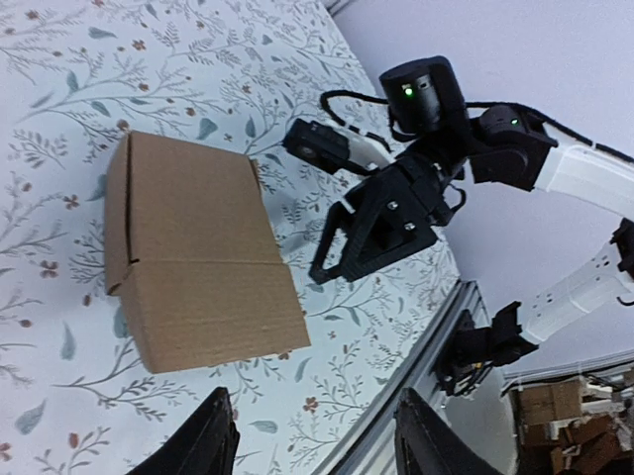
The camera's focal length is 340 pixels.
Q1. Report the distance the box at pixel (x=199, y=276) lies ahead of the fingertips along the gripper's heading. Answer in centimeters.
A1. 9.1 cm

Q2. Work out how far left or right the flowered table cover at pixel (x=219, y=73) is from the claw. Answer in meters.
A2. 0.114 m to the left

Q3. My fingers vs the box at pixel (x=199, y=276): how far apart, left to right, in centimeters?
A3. 6.5 cm to the left

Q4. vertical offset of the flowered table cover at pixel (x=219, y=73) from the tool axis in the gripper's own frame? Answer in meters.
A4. 0.106 m up

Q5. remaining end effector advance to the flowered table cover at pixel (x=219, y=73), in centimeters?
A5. 34.3 cm

